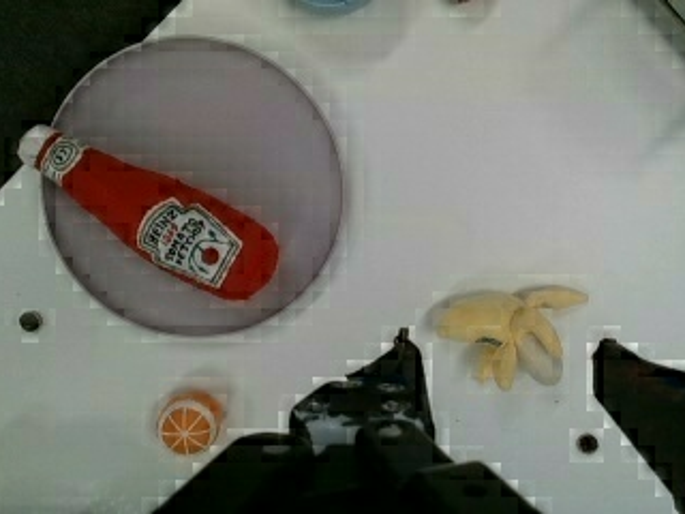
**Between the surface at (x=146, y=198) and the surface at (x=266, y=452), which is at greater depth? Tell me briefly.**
The surface at (x=146, y=198) sits farther back.

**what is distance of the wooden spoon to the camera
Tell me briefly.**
I don't see the wooden spoon anywhere in the frame.

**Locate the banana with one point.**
(x=501, y=326)

